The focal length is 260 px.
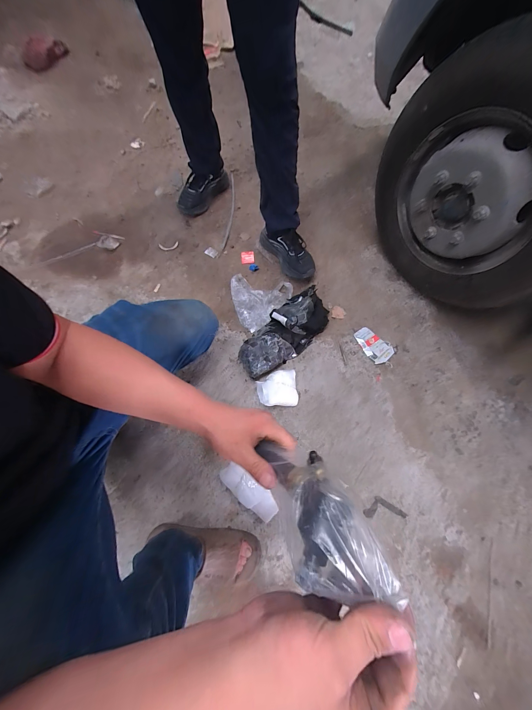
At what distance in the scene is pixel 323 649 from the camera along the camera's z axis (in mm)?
157

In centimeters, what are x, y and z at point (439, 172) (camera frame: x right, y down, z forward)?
(44.5, -46.7, 66.3)

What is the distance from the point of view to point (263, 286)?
919 millimetres

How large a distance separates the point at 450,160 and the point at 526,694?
1.26 metres

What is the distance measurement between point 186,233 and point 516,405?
126.2 centimetres

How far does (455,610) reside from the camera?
64.0 centimetres

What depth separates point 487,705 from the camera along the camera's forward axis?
0.59 metres

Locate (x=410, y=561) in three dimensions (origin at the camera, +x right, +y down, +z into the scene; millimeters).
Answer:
(373, 536, 669)

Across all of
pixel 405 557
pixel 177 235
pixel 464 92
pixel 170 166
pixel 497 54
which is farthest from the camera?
pixel 170 166

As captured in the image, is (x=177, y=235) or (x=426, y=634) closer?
(x=426, y=634)

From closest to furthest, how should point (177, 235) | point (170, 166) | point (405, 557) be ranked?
point (405, 557) < point (177, 235) < point (170, 166)

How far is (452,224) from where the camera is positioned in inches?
28.21

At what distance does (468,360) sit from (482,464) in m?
0.32

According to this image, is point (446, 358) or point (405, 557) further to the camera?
point (446, 358)

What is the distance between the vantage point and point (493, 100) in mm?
545

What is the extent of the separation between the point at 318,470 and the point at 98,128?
1.44 meters

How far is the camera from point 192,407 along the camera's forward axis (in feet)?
1.10

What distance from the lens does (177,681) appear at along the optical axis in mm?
174

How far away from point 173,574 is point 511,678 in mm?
824

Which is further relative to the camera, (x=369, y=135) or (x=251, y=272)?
(x=369, y=135)

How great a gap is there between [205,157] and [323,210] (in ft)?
1.57

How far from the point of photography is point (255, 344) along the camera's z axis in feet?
2.47

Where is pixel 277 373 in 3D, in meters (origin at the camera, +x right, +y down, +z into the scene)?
(0.034, 0.054, 0.758)
